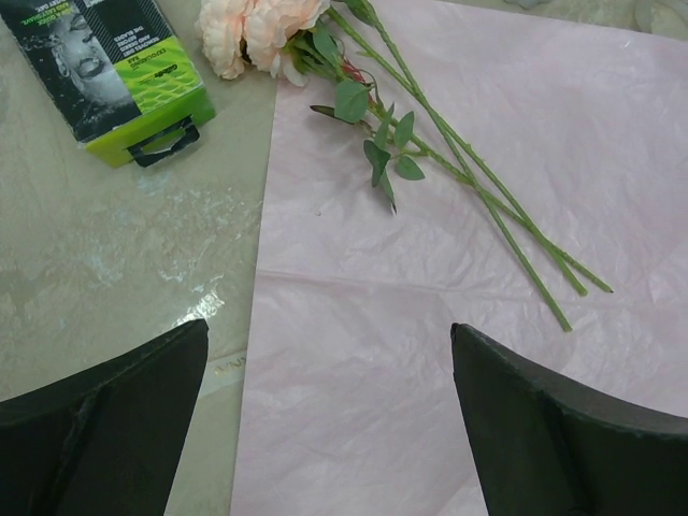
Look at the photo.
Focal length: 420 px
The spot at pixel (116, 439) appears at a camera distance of 8.9 centimetres.
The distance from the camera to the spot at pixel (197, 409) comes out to 34.1 centimetres.
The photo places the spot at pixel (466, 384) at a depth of 12.9 centimetres.
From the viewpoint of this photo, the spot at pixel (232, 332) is 34.9 centimetres away.
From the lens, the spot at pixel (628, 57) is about 42.1 centimetres away.
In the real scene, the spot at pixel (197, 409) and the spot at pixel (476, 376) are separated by 28.9 centimetres, point to point.
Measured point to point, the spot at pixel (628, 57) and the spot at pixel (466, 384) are 45.4 centimetres apart.
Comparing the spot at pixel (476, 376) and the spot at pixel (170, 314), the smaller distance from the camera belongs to the spot at pixel (476, 376).
